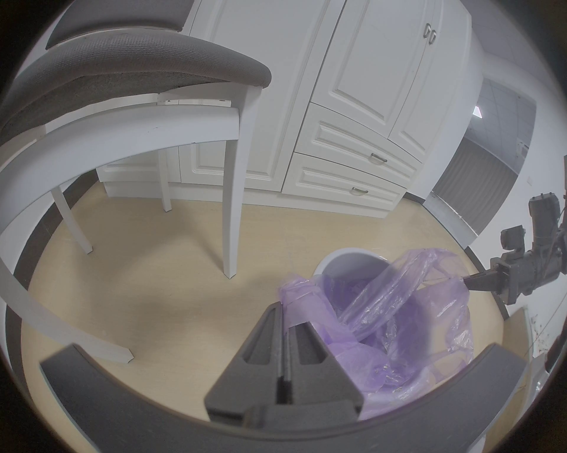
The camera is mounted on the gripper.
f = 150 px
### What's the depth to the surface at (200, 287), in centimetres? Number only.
34.8

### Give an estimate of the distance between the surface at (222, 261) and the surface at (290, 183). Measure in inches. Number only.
15.7

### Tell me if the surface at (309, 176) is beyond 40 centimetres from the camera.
Yes

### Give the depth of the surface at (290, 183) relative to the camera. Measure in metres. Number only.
0.616

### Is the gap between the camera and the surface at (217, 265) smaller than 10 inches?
No

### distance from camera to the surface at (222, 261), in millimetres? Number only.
425

